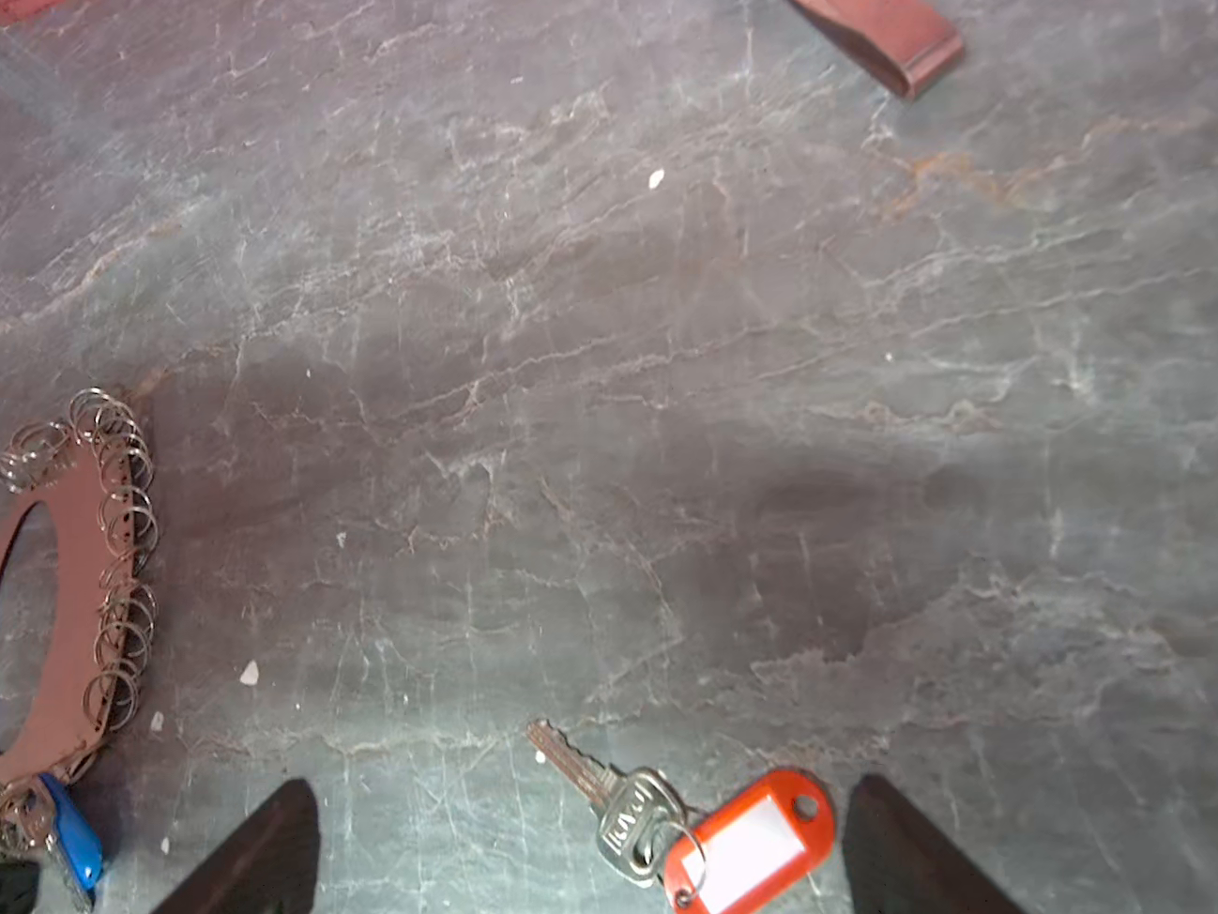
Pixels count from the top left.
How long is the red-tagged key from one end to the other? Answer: I'd guess 50 mm.
